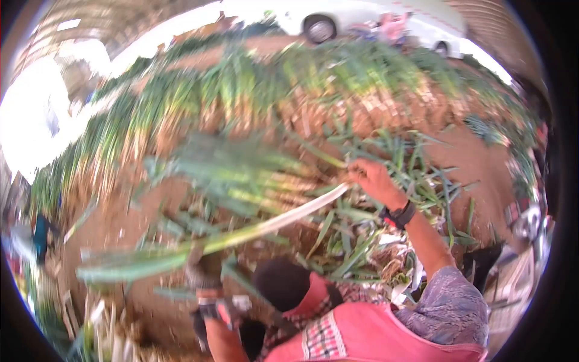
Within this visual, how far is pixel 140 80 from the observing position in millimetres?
3091

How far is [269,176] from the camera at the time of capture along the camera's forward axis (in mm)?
924

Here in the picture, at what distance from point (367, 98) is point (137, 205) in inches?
71.92

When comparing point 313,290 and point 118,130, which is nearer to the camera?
point 313,290

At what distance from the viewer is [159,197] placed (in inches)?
39.52

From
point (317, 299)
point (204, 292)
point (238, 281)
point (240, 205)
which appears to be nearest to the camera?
point (204, 292)

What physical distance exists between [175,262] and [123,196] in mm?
1198

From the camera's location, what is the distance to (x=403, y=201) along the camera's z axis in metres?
0.315

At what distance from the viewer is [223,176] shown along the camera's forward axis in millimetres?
927

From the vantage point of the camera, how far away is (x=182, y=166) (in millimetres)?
1071

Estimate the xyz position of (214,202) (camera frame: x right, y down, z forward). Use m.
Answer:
(-0.336, 0.153, 0.935)

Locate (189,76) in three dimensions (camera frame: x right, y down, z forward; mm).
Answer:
(-786, -867, 1349)

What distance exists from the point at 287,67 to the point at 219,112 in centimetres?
63.8

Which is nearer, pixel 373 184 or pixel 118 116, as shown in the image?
pixel 373 184

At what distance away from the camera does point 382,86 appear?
1.208 metres

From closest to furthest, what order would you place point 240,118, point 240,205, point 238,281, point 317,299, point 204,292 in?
point 204,292, point 317,299, point 238,281, point 240,205, point 240,118

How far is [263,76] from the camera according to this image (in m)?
1.333

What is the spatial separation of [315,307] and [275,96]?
1.275m

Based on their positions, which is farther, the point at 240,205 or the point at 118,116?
the point at 118,116

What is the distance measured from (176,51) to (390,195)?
5.175m

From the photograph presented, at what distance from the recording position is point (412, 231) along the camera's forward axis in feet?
0.966

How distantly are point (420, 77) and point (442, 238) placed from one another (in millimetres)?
1743

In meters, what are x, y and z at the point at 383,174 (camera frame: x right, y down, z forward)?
(0.221, 0.000, 0.341)
